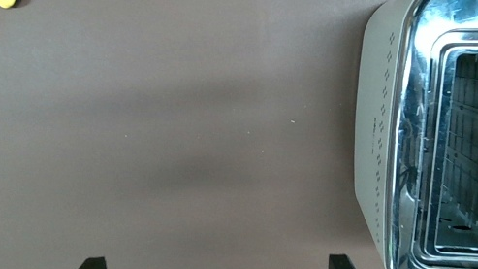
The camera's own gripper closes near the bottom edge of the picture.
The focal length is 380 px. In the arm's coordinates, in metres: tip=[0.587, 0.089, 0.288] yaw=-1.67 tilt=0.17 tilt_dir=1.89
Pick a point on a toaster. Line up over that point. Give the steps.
Toaster: at (427, 180)
Where the gripper would land: (270, 131)
Error right in the image ≈ 0.122 m
Error up in the image ≈ 0.003 m
Image right, in the arm's axes = (cos(yaw), sin(yaw)) = (cos(-1.67), sin(-1.67)) = (-0.099, -0.995)
Image up, in the arm's axes = (-sin(yaw), cos(yaw)) = (0.995, -0.099)
Move = error right × image right + error up × image up = 0.122 × (-0.099, -0.995) + 0.003 × (0.995, -0.099) = (-0.009, -0.122) m
New position = tip + move = (0.587, 0.089) + (-0.009, -0.122) = (0.578, -0.033) m
Length of the move = √((-0.009)² + (-0.122)²) = 0.122 m
Lined up to begin with (within 0.02 m)? 0.122 ≥ 0.02, so no
